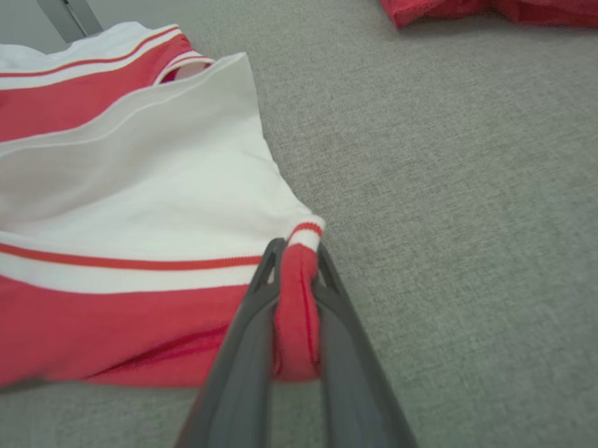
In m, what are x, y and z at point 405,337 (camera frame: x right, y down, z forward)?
(0.032, 0.035, 0.096)

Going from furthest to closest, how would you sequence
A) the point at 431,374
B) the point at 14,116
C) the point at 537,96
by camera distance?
1. the point at 14,116
2. the point at 537,96
3. the point at 431,374

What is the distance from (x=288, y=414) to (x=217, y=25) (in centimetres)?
26.7

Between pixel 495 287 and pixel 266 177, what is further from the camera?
pixel 266 177

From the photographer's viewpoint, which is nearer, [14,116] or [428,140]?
[428,140]

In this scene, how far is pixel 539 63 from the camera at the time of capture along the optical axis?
15.7cm

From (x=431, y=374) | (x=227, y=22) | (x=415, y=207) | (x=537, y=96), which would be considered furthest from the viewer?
(x=227, y=22)

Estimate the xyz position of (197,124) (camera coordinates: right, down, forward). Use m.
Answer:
(-0.049, -0.048, 0.145)

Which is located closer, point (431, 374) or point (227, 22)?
point (431, 374)

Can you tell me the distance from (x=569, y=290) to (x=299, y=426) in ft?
0.297

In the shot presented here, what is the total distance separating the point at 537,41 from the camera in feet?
0.553

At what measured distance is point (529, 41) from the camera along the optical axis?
169 millimetres

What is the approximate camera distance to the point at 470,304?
0.098 meters

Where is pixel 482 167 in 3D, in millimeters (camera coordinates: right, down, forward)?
(74, -23, 126)

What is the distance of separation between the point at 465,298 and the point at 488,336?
1.2 cm

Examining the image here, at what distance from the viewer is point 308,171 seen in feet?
0.441

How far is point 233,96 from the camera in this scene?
153 mm

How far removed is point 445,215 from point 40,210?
0.168 metres

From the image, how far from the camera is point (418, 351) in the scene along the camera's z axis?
0.306 feet

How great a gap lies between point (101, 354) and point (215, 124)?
108 millimetres

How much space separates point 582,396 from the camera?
8.1 centimetres

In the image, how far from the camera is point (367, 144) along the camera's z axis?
0.139 meters

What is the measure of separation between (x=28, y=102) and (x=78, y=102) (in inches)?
1.45
